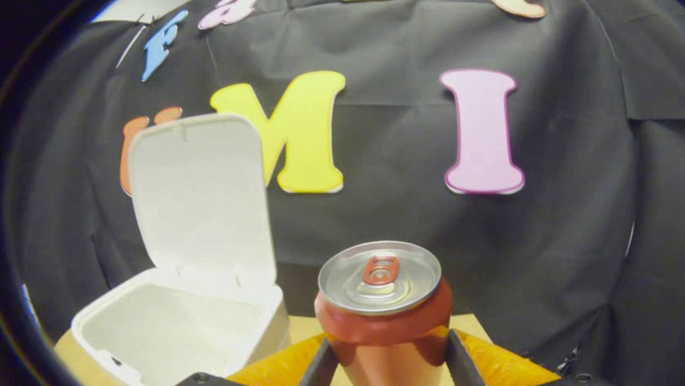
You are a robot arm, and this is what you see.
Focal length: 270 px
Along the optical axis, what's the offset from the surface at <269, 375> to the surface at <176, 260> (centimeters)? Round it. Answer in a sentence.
The offset in depth of the surface at <176, 260> relative to the surface at <269, 375> is 16 centimeters.
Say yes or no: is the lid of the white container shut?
No, the lid is standing open.
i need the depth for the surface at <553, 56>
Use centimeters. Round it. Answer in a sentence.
The z-distance from the camera to the surface at <553, 56> is 38 centimeters.
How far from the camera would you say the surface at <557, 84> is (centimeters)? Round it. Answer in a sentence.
The surface at <557, 84> has a depth from the camera of 39 centimeters.
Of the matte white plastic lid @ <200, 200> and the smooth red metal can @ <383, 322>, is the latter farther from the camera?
nope
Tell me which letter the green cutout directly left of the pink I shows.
That cutout is yellow rather than green, and it shows the letter M.
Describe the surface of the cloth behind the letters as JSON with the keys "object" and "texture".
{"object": "black cloth", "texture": "creased and wrinkled"}
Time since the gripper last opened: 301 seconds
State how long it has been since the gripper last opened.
301 seconds
